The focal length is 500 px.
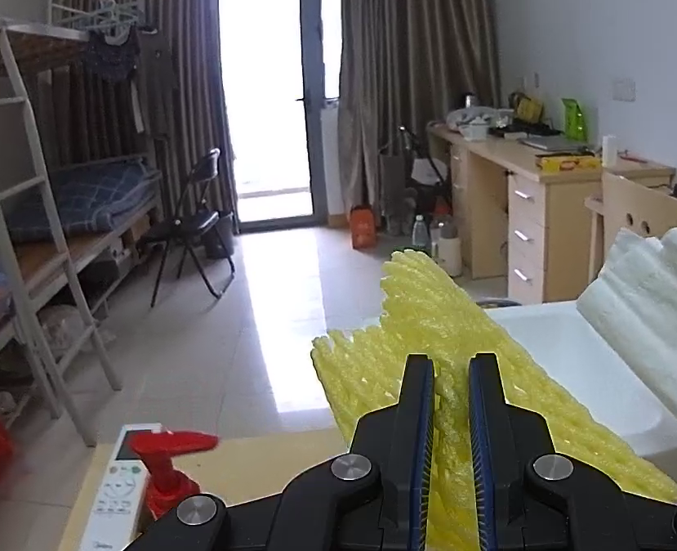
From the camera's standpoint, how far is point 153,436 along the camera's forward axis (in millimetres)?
202

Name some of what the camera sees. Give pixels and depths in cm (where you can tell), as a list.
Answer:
- remote control (115, 492): 40.1 cm
- yellow foam net sleeve (387, 324)
- pump bottle (168, 474): 20.5 cm

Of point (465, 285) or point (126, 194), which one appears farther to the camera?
point (126, 194)

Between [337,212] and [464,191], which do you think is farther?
[337,212]

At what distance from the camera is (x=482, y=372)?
10.9 cm

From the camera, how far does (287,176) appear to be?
12.309 feet

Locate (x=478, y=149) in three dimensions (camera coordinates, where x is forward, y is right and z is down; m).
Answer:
(2.222, 0.640, -0.587)

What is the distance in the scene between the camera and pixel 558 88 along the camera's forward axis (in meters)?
2.395

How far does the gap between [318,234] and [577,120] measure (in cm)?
200.3

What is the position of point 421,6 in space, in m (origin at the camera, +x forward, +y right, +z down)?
(3.124, 0.513, -1.868)

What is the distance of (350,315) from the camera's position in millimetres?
2398

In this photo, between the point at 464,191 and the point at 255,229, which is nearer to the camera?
the point at 464,191

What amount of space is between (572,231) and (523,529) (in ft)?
5.588

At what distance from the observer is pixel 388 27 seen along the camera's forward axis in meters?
3.163

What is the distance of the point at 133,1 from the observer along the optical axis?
118.94 inches

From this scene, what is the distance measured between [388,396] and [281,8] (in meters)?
3.765

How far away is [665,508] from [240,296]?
2.725 metres

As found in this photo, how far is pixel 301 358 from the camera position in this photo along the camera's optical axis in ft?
6.822
